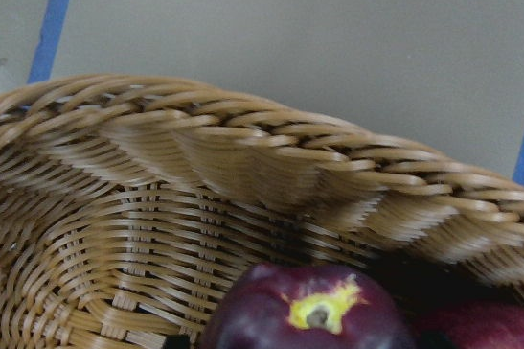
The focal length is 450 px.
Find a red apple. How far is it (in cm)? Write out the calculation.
Position in the image: (303, 341)
Edge pixels: (200, 340), (414, 340)
Size in pixels = 414 - 200 = 214 px
True size ≈ 6.6 cm
Distance from the camera = focal length * true size / size in pixels = 450 * 6.6 / 214 = 13.9 cm
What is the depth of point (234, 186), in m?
0.185
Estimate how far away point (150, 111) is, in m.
0.143
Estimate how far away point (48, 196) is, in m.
0.189
